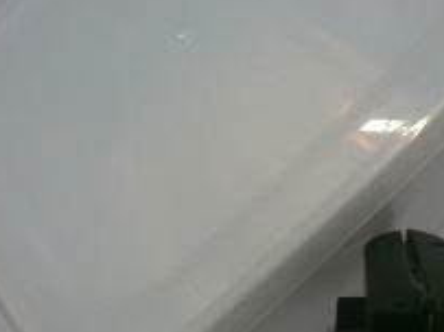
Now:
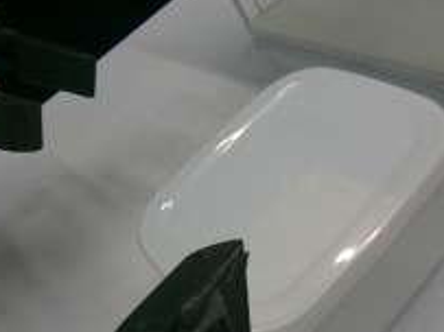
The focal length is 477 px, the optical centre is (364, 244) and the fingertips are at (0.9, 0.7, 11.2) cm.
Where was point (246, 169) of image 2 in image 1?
[116, 13]
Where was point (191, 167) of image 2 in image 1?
out of view
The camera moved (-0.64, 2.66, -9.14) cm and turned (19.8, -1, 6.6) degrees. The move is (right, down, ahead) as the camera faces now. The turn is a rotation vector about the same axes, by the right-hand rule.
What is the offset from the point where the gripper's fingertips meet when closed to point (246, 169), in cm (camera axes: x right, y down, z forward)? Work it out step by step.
In image 1: (116, 13)
Lens distortion: small
Corrected for the turn = (116, 13) rotated by (-19.8, 1, -6.6) degrees = (134, 220)
Disparity in x = 134 - 246 = -112 px
Pixels from centre = 134 - 364 = -230 px
Depth = (focal length × move right - pixels from centre × move ahead) / disparity = (477 × (-0.64) - (-230) × (-9.14)) / (-112) = (-305.28 - 2102.2) / (-112) = -2407.48 / (-112) = 21.5 cm
Right of the camera = (x - centre x) × depth / focal length = (246 - 364) × 21.5 / 477 = -5.3 cm
Down from the camera = (y - centre y) × depth / focal length = (169 - 244) × 21.5 / 477 = -3.4 cm
Offset = (right, down, depth) - fingertips = (-5.3, -3.4, 21.5) - (0.9, 0.7, 11.2) = (-6.2, -4.1, 10.3) cm
Between the fingers? no
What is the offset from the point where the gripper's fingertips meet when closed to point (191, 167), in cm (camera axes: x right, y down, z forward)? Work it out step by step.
In image 1: out of view, so can't triangulate
Depth by eye ≈ 22.3 cm
Right of the camera = (x - centre x) × depth / focal length = (191 - 364) × 22.3 / 477 = -8.1 cm
Down from the camera = (y - centre y) × depth / focal length = (167 - 244) × 22.3 / 477 = -3.6 cm
Offset = (right, down, depth) - fingertips = (-8.1, -3.6, 22.3) - (0.9, 0.7, 11.2) = (-9.0, -4.3, 11.1) cm
Between the fingers? no
